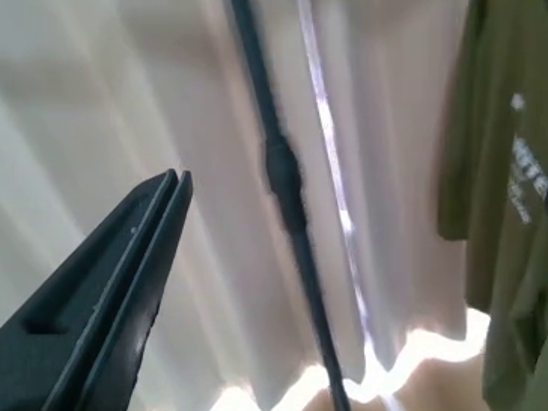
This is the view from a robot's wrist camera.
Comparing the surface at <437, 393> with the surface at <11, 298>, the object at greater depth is the surface at <437, 393>.
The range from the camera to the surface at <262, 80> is 582 millimeters.
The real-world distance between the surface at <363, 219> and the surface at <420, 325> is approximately 342 millimeters.
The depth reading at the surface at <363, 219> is 849 millimeters.
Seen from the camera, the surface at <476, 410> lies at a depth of 1017 millimeters.
